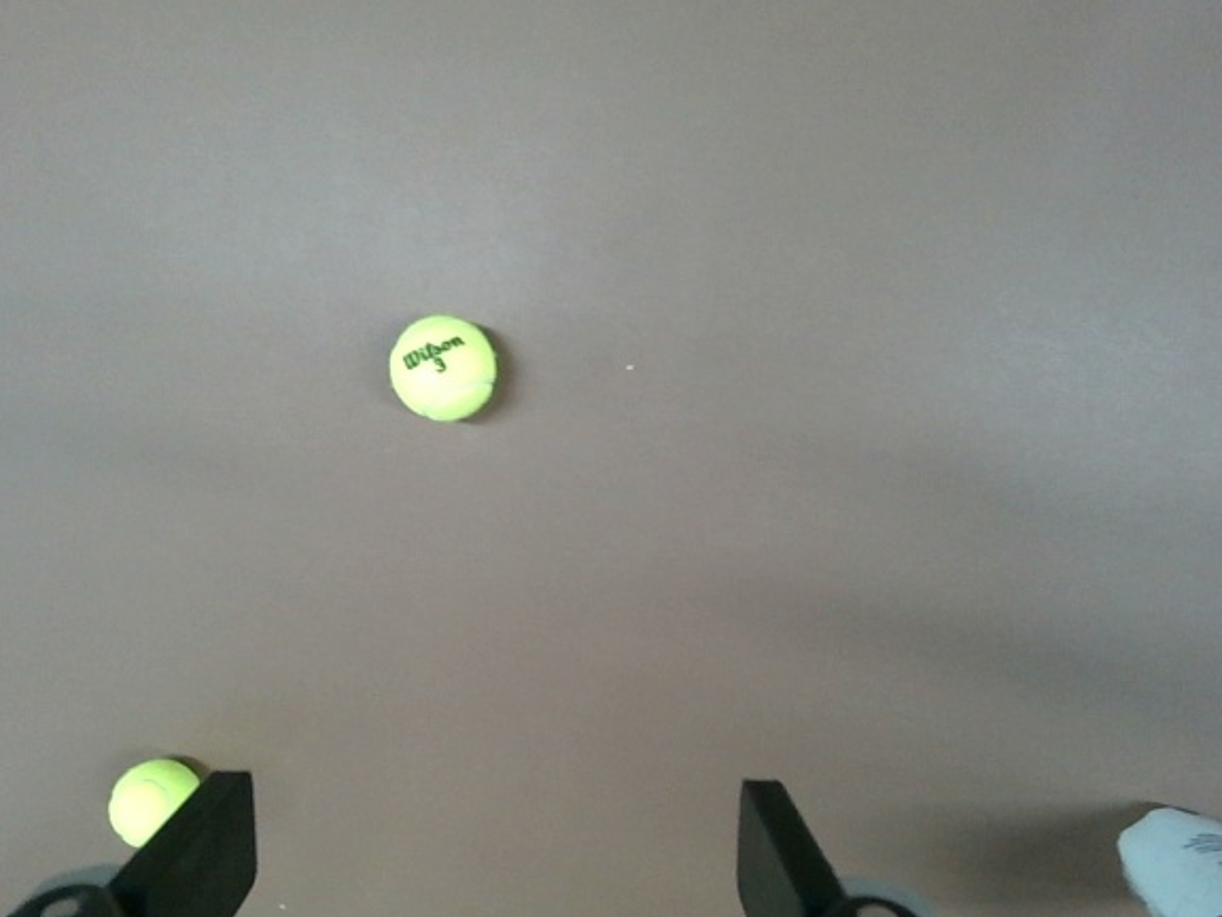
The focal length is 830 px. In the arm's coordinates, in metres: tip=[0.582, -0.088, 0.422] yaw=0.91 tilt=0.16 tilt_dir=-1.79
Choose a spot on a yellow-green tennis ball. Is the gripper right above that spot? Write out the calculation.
Yellow-green tennis ball: pixel (442, 366)
Spot straight below the gripper: (623, 507)
Error right in the picture ≈ -0.110 m
Error up in the picture ≈ 0.099 m
Picture right, in the arm's axes = (cos(yaw), sin(yaw)) = (cos(0.91), sin(0.91)) = (0.614, 0.790)
Picture up, in the arm's axes = (-sin(yaw), cos(yaw)) = (-0.790, 0.614)
Move = error right * picture right + error up * picture up = -0.110 * (0.614, 0.790) + 0.099 * (-0.790, 0.614) = (-0.146, -0.026) m
Target = tip + move = (0.582, -0.088) + (-0.146, -0.026) = (0.436, -0.114) m
Length of the move = sqrt((-0.146)^2 + (-0.026)^2) = 0.148 m
Lined up (within 0.02 m)? 0.148 >= 0.02, so no
